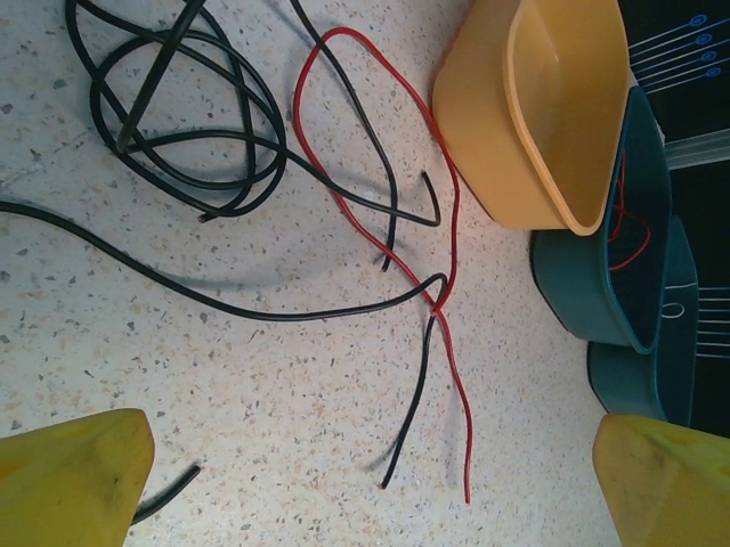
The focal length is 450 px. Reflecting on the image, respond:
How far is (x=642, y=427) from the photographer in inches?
3.13

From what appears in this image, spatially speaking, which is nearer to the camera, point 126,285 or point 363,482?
point 126,285

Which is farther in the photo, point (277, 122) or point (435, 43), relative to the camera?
point (435, 43)

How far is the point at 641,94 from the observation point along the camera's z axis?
0.434 m

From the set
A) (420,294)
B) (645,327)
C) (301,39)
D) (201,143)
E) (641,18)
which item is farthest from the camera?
(641,18)

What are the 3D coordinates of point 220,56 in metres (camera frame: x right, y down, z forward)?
(-0.063, -0.095, 0.192)

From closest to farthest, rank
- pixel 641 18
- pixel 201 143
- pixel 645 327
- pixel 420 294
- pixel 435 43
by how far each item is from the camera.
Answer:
pixel 201 143 → pixel 420 294 → pixel 435 43 → pixel 645 327 → pixel 641 18

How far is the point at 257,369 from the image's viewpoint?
19.8 cm

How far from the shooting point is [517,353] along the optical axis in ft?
1.189

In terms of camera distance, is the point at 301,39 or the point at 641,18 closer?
the point at 301,39

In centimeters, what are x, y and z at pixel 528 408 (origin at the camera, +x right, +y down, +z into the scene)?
(13.8, 11.4, 37.2)

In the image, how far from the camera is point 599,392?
18.32 inches

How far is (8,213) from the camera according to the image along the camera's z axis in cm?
13.9

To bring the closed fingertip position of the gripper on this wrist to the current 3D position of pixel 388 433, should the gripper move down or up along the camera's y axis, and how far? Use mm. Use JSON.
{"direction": "down", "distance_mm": 58}

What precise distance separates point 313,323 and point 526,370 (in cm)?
23.0

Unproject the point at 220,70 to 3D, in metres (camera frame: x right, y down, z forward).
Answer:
(-0.061, -0.085, 0.186)

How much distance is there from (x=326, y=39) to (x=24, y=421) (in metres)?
0.214

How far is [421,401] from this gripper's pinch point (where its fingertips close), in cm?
19.0

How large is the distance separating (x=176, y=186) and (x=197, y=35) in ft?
0.208

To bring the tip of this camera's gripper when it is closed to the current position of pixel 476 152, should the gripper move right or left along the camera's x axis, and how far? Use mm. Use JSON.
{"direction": "right", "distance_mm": 70}

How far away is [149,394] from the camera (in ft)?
0.542

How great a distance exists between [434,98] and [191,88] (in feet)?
0.529

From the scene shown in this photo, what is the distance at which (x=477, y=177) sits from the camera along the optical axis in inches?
11.91

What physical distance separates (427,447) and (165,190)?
0.693ft

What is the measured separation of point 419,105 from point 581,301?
21.1 cm

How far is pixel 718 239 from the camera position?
73.5 cm

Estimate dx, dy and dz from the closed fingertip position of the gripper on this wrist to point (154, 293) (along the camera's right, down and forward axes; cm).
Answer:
(-8.1, -2.6, 7.6)
